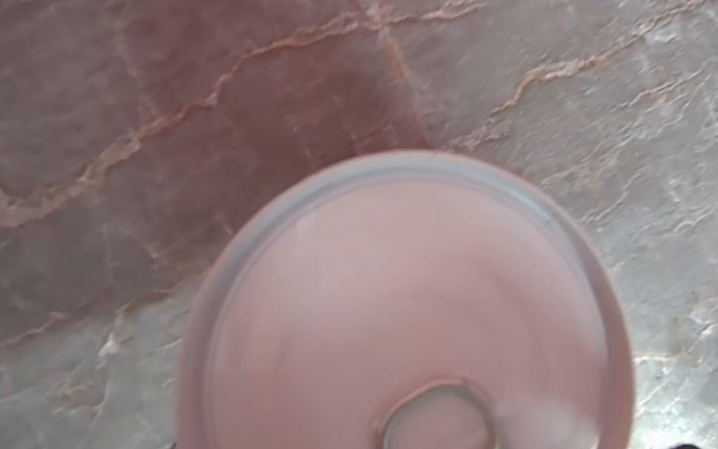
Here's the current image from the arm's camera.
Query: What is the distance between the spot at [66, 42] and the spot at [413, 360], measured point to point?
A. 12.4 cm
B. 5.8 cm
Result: A
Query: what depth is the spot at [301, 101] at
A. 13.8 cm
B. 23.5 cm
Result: A
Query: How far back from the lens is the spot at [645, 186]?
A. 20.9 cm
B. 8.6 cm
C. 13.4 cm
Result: C
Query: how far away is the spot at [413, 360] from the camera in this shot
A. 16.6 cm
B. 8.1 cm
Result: B
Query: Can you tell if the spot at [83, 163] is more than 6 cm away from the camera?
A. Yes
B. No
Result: A
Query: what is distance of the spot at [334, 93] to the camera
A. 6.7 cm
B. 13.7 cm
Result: B
